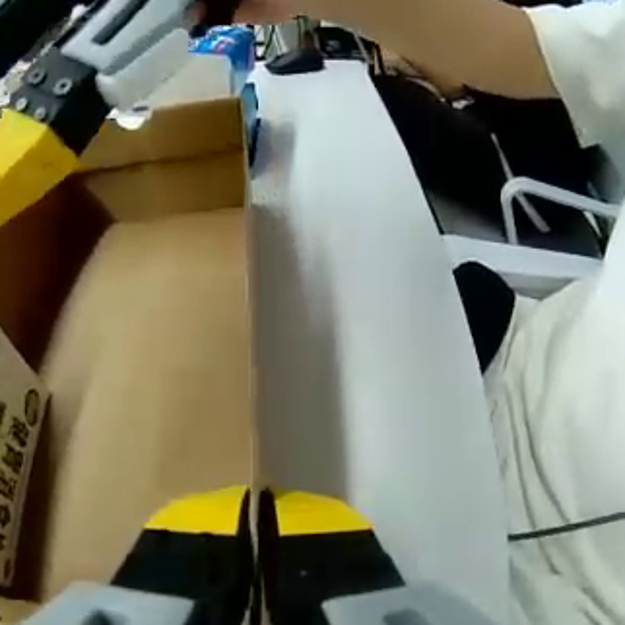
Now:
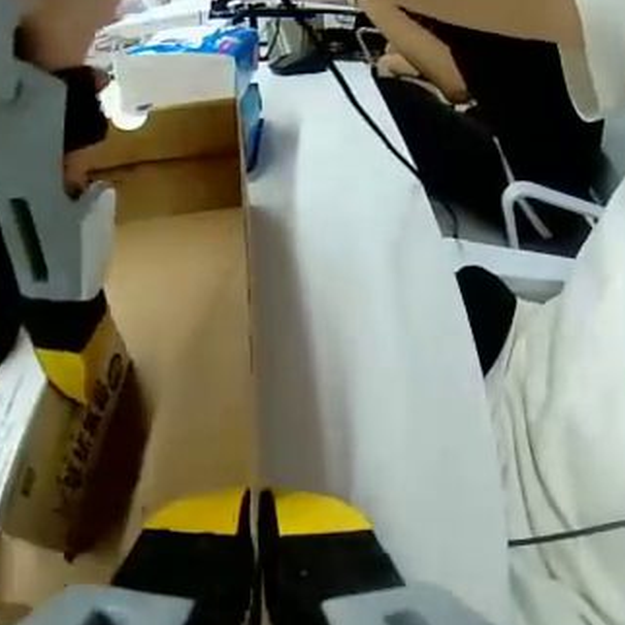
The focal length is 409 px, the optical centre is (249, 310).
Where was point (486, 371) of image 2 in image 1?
[484, 367]
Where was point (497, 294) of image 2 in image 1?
[496, 290]
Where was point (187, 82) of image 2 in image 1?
[185, 83]
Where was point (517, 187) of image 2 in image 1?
[515, 183]
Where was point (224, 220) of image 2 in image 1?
[228, 219]
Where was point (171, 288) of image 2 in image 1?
[171, 288]
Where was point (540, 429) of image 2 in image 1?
[539, 423]
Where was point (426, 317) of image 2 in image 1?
[424, 314]
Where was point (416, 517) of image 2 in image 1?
[416, 513]
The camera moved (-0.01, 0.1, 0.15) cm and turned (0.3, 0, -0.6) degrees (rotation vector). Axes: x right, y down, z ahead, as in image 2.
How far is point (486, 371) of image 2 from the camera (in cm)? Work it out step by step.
Match in image 1: (484, 367)
Lens distortion: too large to triangulate
Estimated depth ≈ 28.9 cm
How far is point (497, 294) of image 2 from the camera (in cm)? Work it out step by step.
Match in image 1: (496, 290)
Lens distortion: too large to triangulate
Estimated depth ≈ 33.0 cm
